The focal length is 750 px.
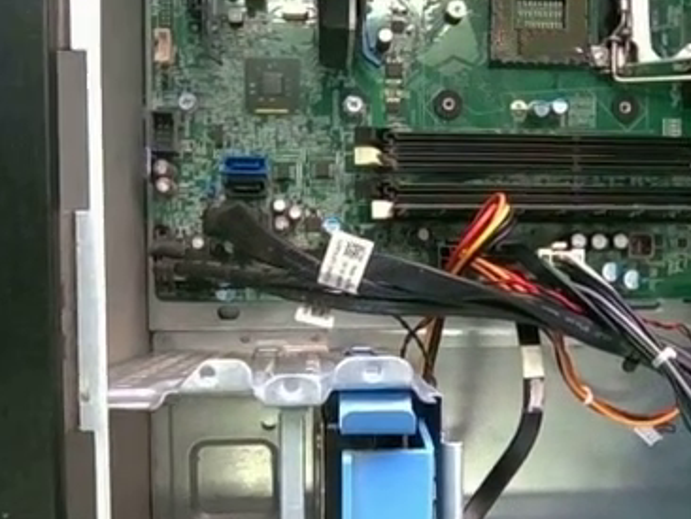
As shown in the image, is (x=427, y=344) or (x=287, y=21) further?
(x=287, y=21)

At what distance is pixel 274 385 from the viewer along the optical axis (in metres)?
0.163

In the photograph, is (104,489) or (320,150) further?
(320,150)

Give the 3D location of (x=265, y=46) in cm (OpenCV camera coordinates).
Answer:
(-3.2, -8.5, 30.8)

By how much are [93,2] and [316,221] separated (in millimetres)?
158

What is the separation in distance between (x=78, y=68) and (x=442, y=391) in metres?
0.215

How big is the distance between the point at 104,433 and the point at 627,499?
0.844 feet

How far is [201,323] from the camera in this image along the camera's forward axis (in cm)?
31.2

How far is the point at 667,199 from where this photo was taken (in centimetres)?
30.6

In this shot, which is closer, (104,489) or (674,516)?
(104,489)

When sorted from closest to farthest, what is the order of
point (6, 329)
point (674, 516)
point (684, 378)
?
point (6, 329) → point (684, 378) → point (674, 516)

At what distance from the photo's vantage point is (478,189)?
29.8 centimetres

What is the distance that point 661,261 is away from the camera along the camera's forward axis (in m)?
0.313

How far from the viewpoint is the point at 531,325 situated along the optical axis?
0.263 meters

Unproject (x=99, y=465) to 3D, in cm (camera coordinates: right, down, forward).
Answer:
(-5.0, 4.2, 15.1)

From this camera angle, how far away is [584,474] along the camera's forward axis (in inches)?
12.75

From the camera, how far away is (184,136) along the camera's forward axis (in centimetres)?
30.4

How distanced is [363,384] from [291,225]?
147 millimetres

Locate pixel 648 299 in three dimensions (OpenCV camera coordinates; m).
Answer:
(0.130, 0.017, 0.316)

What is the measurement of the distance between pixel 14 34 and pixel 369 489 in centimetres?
11.7

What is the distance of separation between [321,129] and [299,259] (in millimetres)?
86

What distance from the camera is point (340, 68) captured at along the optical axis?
0.283m

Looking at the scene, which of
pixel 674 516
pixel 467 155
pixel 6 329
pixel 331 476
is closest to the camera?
pixel 6 329
